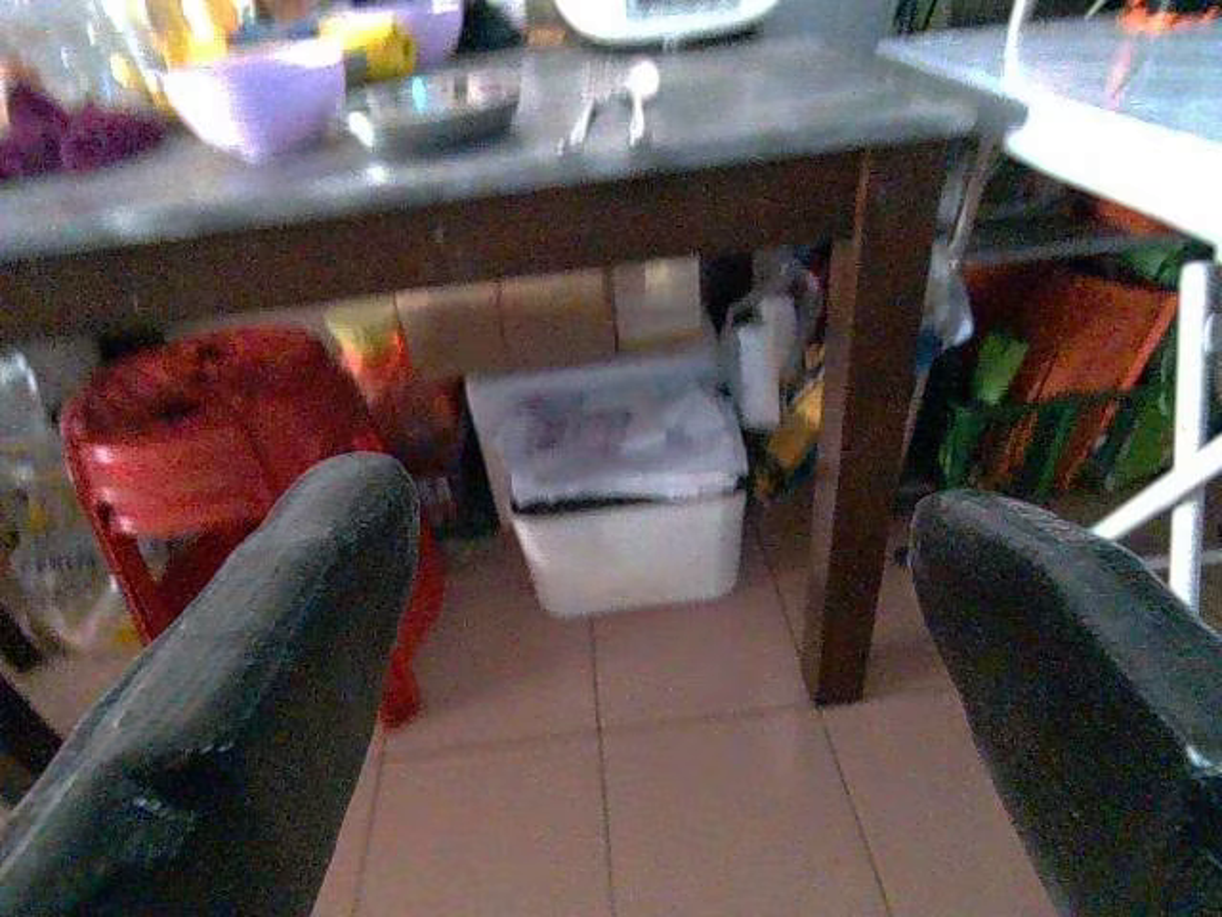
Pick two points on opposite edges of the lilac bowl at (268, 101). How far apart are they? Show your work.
Real span: about 12.3 cm
Endpoints: (186, 122), (344, 83)
Span in the image = sqrt((344 - 186)^2 + (122 - 83)^2) = 163 px
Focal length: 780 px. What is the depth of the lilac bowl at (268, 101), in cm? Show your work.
Distance = focal length * real span / span in the image = 780 * 12.3 / 163 = 58.9 cm
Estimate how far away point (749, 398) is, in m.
1.071
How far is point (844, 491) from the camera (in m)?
0.762
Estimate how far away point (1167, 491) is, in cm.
68.9
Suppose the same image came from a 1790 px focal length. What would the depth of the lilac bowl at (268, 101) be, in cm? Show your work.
Distance = focal length * real span / span in the image = 1790 * 12.3 / 163 = 135.1 cm
